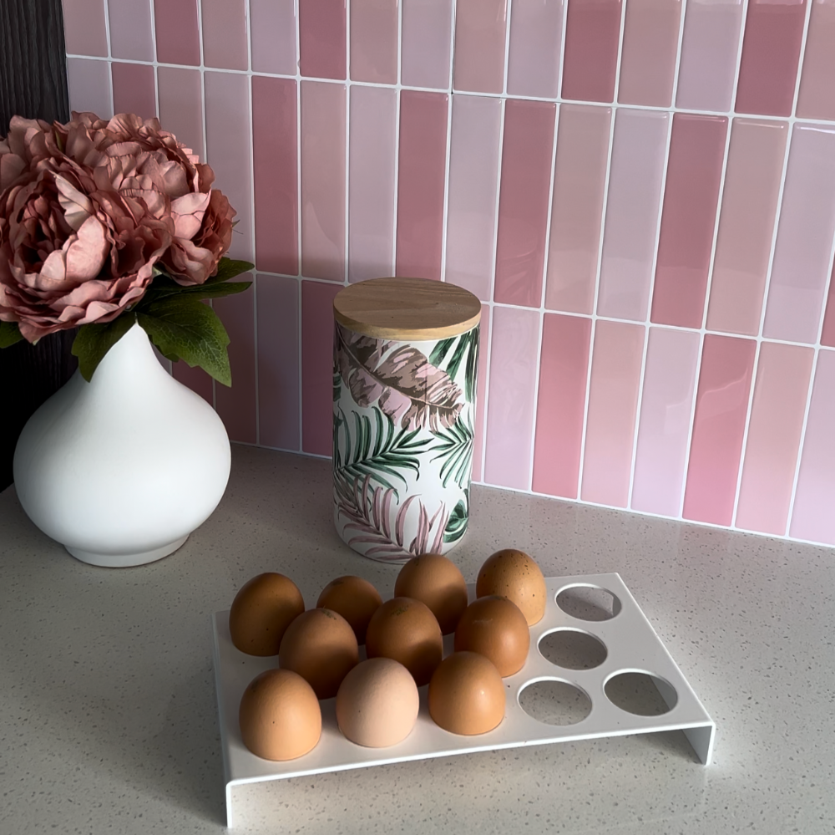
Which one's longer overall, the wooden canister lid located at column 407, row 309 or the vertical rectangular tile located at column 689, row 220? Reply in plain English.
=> The vertical rectangular tile, at its longest.
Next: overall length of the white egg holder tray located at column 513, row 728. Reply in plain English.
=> Roughly 272 mm at its longest.
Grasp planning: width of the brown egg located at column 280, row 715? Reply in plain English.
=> Roughly 47 mm.
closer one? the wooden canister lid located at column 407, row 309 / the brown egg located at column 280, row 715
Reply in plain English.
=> The brown egg.
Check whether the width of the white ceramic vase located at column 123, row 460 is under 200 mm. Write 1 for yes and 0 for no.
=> 1
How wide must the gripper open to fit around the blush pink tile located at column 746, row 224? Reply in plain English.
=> 37 mm wide.
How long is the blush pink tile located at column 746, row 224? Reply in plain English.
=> Approximately 145 mm.
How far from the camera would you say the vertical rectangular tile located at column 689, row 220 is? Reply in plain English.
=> Its depth is about 1057 mm.
